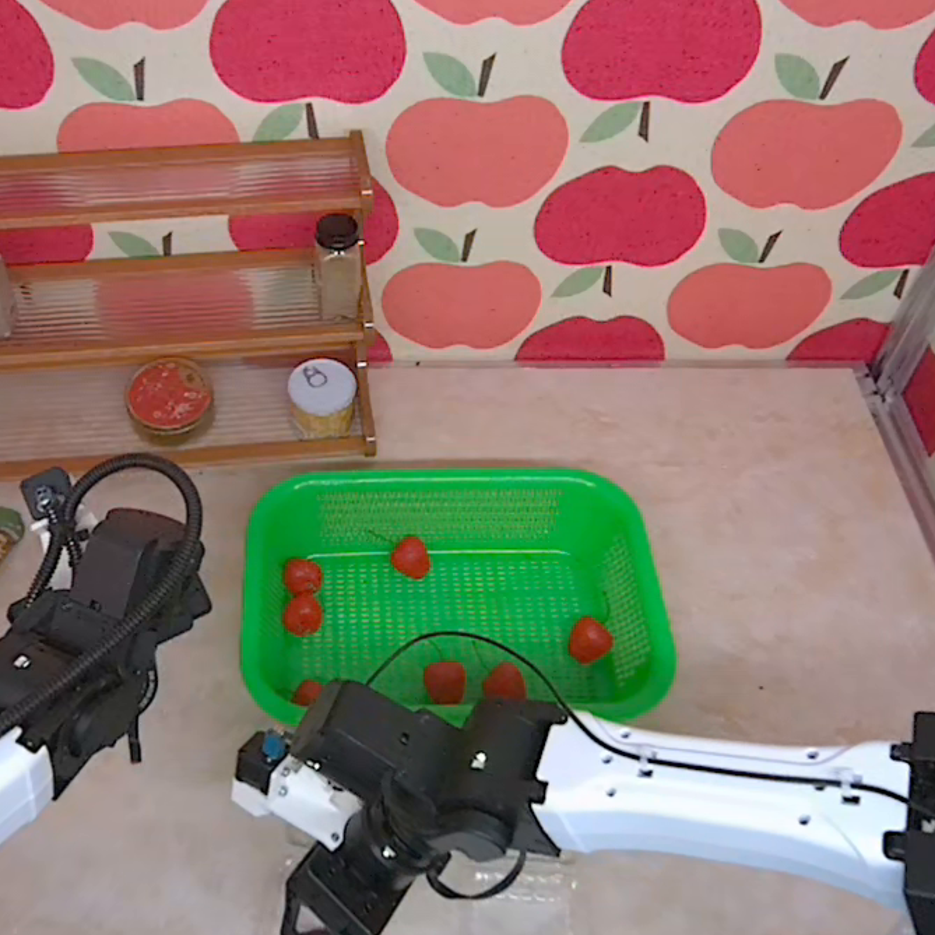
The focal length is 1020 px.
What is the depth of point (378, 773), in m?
0.61
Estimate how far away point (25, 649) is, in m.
0.57
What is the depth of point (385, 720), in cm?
61.9
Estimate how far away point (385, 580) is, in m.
1.04
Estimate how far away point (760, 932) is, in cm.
82.7
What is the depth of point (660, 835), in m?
0.52
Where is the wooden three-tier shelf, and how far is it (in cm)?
(129, 305), 118.4 cm
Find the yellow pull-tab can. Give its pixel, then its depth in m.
(323, 393), 1.125 m
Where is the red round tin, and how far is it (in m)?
(167, 401), 1.140 m
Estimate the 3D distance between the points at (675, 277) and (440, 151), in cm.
33.0
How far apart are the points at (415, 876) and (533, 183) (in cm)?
73.0
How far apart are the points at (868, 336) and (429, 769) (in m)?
0.92
